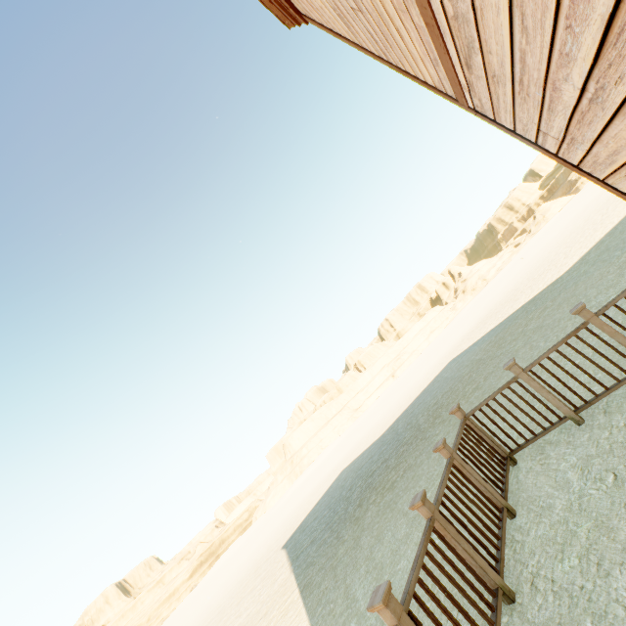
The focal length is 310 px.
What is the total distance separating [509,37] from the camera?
6.66ft

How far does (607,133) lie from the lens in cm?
237

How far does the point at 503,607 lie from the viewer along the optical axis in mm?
2674

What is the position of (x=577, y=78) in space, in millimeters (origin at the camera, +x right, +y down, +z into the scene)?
(1672, -1481, 1979)

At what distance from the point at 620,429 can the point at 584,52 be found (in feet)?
11.3

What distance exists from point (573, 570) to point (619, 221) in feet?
46.4

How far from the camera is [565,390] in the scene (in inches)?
188

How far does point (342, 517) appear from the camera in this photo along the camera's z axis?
10062 mm

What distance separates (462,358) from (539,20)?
55.8 ft

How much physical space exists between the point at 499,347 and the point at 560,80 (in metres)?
10.8

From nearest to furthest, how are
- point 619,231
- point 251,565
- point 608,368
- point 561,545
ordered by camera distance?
point 561,545
point 608,368
point 619,231
point 251,565

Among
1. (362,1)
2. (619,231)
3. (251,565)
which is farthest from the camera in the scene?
(251,565)

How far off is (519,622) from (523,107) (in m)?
4.35

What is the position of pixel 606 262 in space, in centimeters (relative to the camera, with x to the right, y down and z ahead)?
(806, -138, 859)

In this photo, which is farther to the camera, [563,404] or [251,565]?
[251,565]

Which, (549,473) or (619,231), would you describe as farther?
(619,231)

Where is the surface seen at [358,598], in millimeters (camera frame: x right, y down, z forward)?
(715, 4484, 4922)

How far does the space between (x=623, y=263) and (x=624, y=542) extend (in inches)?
302

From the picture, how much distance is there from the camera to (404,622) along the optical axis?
6.82ft

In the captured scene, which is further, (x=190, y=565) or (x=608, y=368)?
(x=190, y=565)

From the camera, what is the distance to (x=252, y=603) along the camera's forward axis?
1093 centimetres

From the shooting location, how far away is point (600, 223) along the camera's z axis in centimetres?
1499

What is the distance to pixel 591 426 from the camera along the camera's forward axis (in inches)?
142
